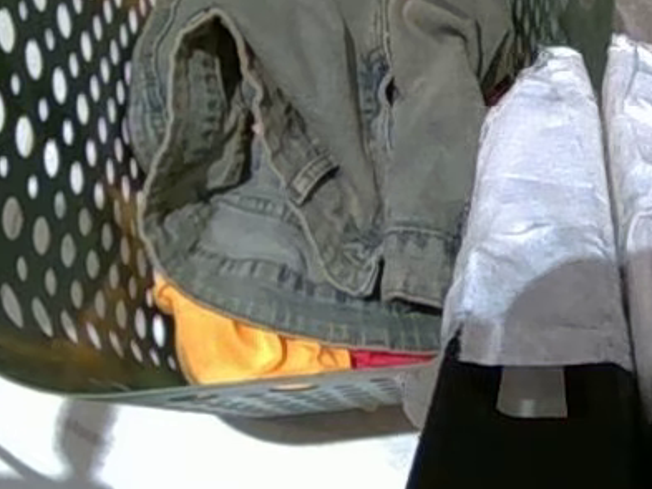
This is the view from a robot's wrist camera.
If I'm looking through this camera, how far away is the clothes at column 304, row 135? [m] The depth is 0.643 m.
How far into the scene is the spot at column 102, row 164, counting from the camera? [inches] 23.8 in from the camera.
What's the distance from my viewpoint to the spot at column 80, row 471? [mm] 697 mm from the camera.
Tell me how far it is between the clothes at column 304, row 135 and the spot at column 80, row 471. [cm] Roughly 24.5 cm.
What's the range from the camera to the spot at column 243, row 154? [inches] 25.9 in from the camera.
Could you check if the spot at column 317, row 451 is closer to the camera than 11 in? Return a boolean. false
